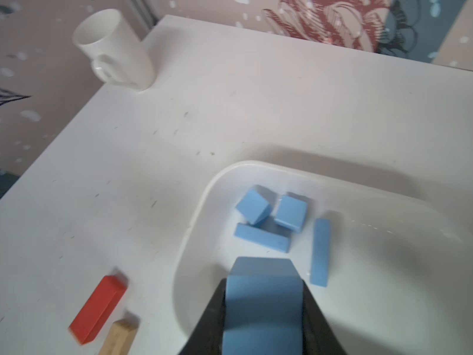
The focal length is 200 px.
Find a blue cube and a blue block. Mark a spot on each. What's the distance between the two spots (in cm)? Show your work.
Blue cube: at (254, 207), depth ≈ 22.9 cm
Blue block: at (292, 210), depth ≈ 22.2 cm
Gap across the image ≈ 4.2 cm
Depth gap = 22.9 - 22.2 = 0.7 cm
Total distance = √(gap across the image² + depth gap²) = √(4.2² + 0.7²) = 4.3 cm
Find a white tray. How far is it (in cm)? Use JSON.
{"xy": [406, 300], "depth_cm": 19.7}
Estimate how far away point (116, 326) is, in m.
0.22
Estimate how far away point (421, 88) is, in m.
0.28
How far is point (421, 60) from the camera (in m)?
0.33
